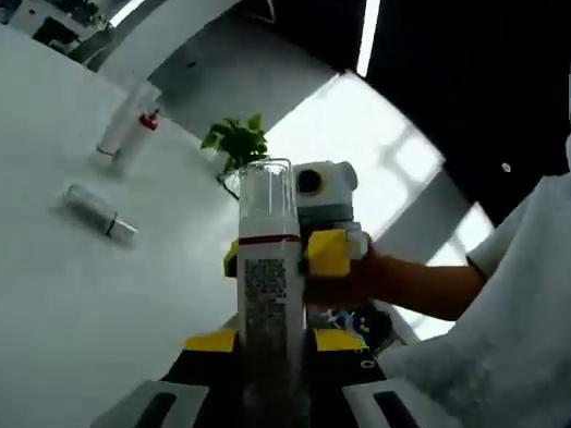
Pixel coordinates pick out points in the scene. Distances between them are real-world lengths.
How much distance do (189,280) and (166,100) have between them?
10.914ft

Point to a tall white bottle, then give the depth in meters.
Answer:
(126, 123), 0.308 meters

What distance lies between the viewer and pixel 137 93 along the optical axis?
29.3 cm

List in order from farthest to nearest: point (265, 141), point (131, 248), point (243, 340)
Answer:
point (265, 141), point (131, 248), point (243, 340)

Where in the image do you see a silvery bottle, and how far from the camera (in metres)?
(99, 212), 0.232 metres

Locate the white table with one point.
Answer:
(24, 301)

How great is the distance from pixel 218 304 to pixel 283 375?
314 millimetres

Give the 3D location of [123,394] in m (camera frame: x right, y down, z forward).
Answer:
(-0.139, 0.155, 0.114)

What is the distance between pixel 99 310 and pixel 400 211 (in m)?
2.720

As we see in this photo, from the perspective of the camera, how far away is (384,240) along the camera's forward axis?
2.434 m

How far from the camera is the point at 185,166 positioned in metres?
0.828

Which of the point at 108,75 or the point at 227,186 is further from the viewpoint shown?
the point at 108,75

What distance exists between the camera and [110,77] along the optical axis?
177.2cm

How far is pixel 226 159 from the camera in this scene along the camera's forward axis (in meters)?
1.155

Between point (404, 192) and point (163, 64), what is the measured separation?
12.774 ft

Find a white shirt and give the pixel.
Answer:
(536,322)

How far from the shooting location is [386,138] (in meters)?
2.479

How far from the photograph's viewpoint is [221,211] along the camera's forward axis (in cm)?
78.0

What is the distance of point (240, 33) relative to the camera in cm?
267.2

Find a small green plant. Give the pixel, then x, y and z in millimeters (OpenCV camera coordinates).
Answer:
(239,143), at (-245, -381, 1183)

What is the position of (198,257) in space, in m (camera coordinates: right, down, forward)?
(-0.169, 0.084, 0.425)

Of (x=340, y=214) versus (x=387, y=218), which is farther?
(x=387, y=218)
